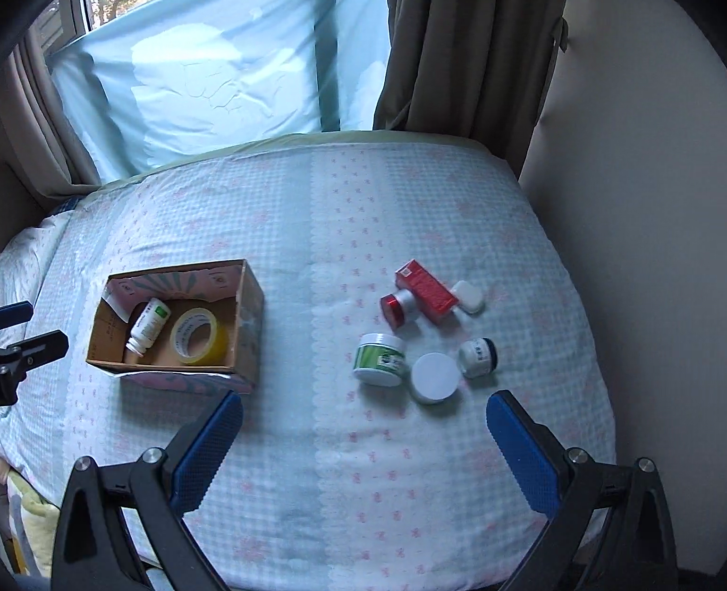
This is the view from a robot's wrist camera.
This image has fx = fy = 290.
Depth estimate for the jars at column 380, row 359, please.
A: 196 millimeters B: 370 millimeters

B

If I'm looking through this camera, how far away is the bed at column 315, row 484?
A: 602 millimeters B: 335 millimeters C: 1081 millimeters

B

need distance the point at column 157, row 452 to the bed at column 315, row 484
A: 346 millimeters B: 88 millimeters C: 138 millimeters D: 219 millimeters

A

Checking: how far is the jars at column 380, row 359 from the point at column 159, row 110?
A: 696 millimeters B: 1198 millimeters

B

The point at column 440, row 162 and the point at column 471, row 295: which of them is farther from the lens?
A: the point at column 471, row 295 B: the point at column 440, row 162

B

Figure out the depth difference between the point at column 306, row 390 and the closer point at column 157, row 452
A: 544 millimeters B: 345 millimeters C: 219 millimeters D: 139 millimeters

B

Tell me if the point at column 339, row 380 is beyond 300 millimeters from the camera.
A: No B: Yes

B

